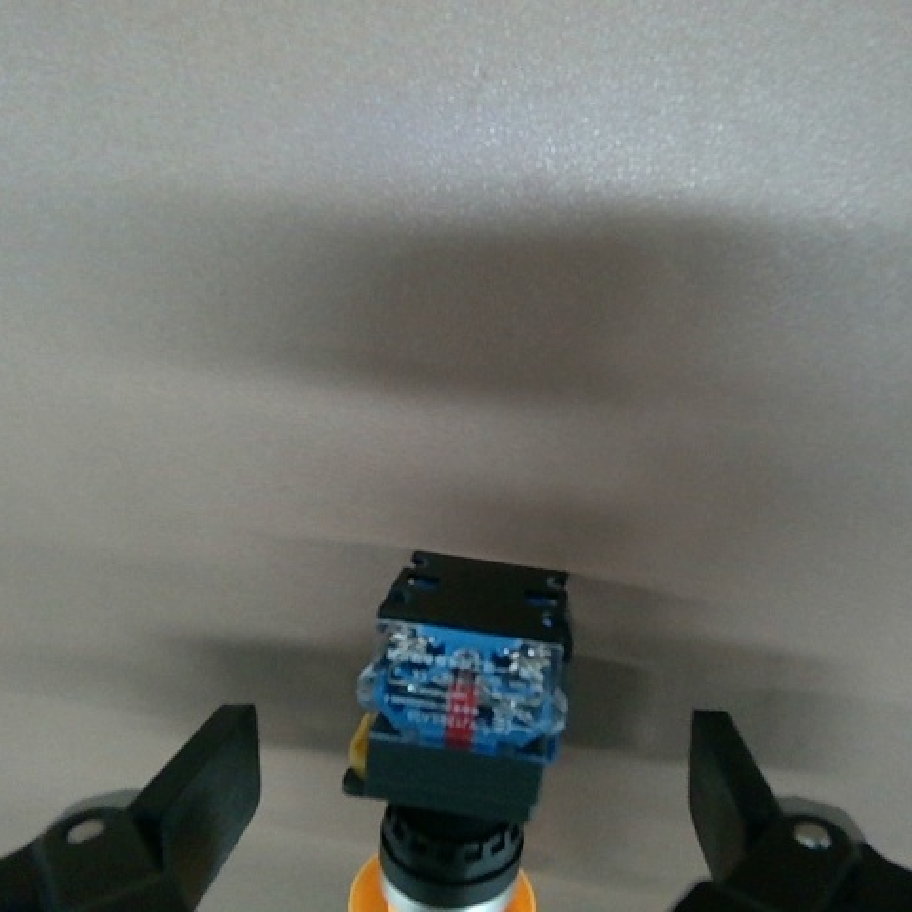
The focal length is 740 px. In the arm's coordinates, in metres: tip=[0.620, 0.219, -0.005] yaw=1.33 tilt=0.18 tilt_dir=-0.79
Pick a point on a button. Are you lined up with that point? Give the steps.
Button: at (466, 732)
Spot straight below the gripper: (480, 726)
Gap right in the picture ≈ 0.003 m
Gap up in the picture ≈ 0.022 m
Picture right, in the arm's axes = (cos(yaw), sin(yaw)) = (cos(1.33), sin(1.33)) = (0.238, 0.971)
Picture up, in the arm's axes = (-sin(yaw), cos(yaw)) = (-0.971, 0.238)
Move = gap right × picture right + gap up × picture up = 0.003 × (0.238, 0.971) + 0.022 × (-0.971, 0.238) = (-0.021, 0.008) m
New position = tip + move = (0.620, 0.219) + (-0.021, 0.008) = (0.599, 0.227) m
Length of the move = √((-0.021)² + 0.008²) = 0.022 m
Lined up (within 0.02 m)? 0.022 ≥ 0.02, so no
